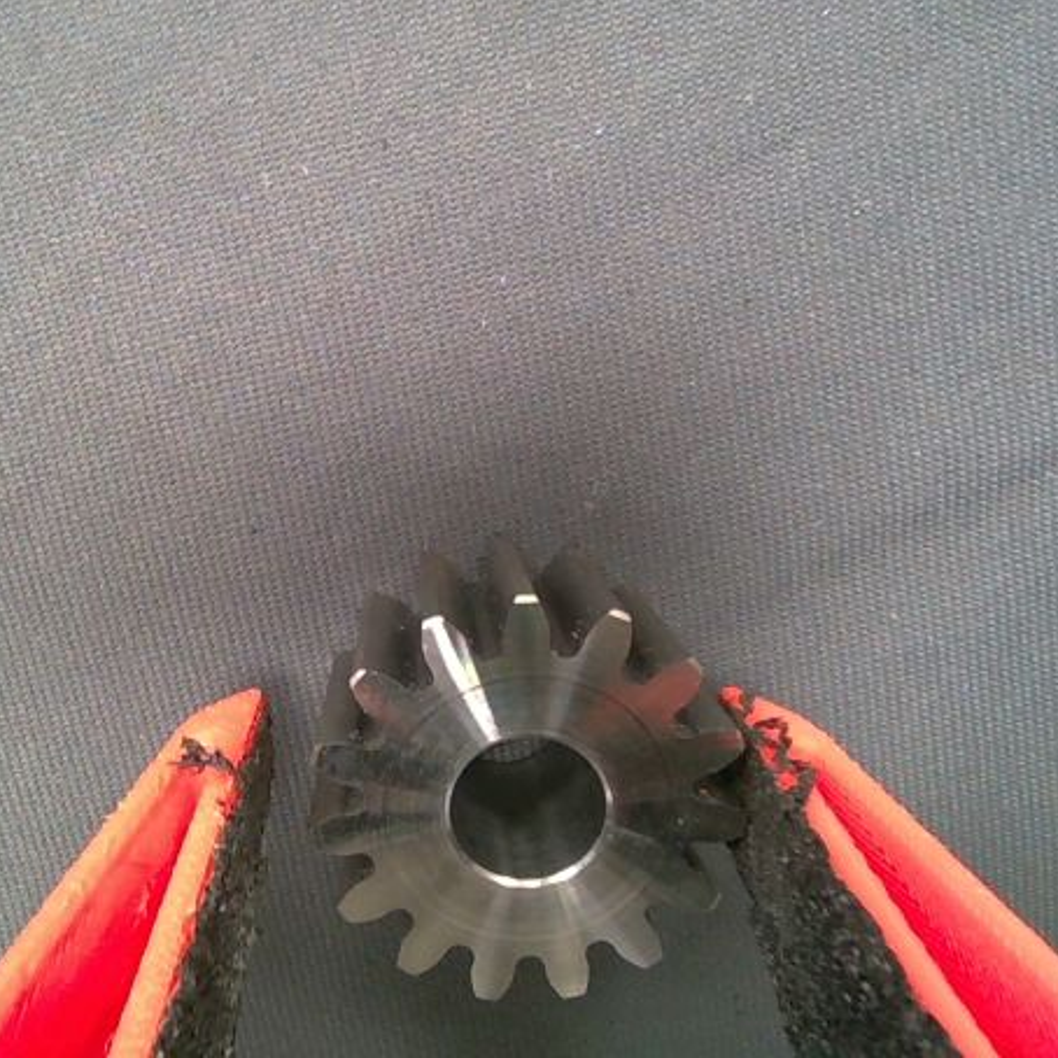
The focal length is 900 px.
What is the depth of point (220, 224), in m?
0.10
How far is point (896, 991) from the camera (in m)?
0.06
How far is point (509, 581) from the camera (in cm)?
8.6
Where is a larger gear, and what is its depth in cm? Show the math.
Pixel: (523, 830)
Opposite edges: (497, 995), (566, 553)
Apparent size = sqrt((566 - 497)^2 + (995 - 553)^2) = 447 px
Physical size: about 4.5 cm
Distance from the camera = focal length * physical size / apparent size = 900 * 4.5 / 447 = 9.1 cm
